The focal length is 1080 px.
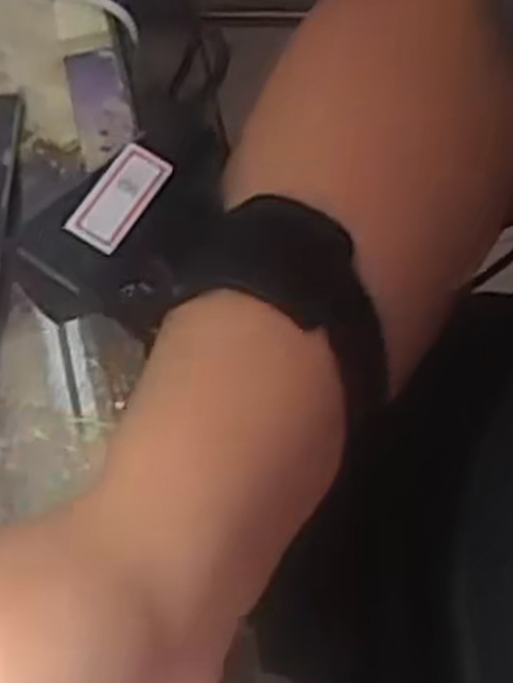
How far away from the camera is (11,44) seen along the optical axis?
1.400ft

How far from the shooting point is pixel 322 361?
11.66 inches

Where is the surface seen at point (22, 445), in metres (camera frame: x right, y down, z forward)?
(-0.083, 0.037, 0.379)

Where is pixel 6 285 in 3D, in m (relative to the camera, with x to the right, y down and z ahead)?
(-0.094, -0.021, 0.399)

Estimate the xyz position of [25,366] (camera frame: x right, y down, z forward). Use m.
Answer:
(-0.085, 0.009, 0.392)

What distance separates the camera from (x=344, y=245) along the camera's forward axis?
0.312m

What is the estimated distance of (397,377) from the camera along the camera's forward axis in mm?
352

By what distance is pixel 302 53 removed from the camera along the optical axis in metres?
0.336

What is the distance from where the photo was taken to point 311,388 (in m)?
0.292

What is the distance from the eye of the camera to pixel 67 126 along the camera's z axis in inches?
16.39

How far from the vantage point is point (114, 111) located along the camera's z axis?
425mm

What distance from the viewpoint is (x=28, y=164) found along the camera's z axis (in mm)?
415
